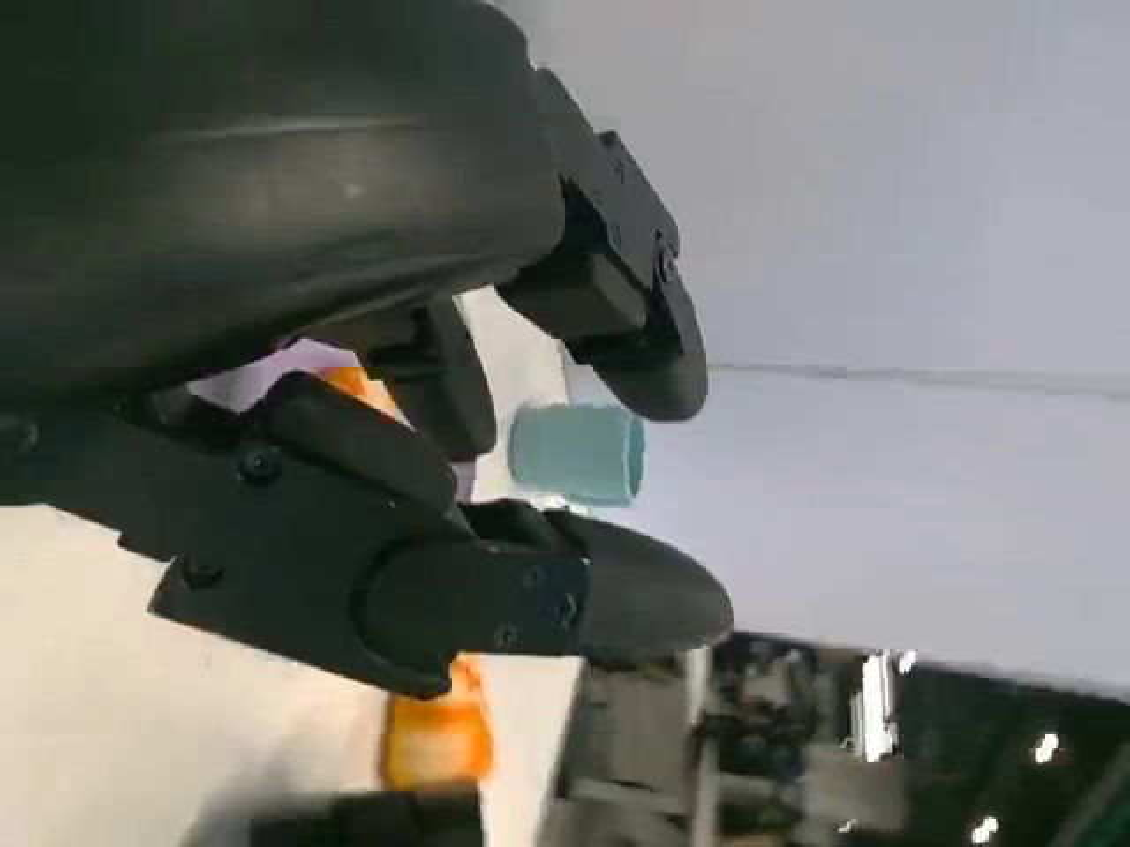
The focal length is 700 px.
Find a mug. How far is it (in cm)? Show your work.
Location: (576, 452)
Edge pixels: (509, 455), (645, 455)
Apparent size = 645 - 509 = 136 px
Actual size ~ 11.0 cm
Distance = focal length * actual size / apparent size = 700 * 11.0 / 136 = 56.6 cm
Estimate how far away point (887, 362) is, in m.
0.54
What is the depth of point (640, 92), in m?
0.48
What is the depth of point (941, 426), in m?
0.56
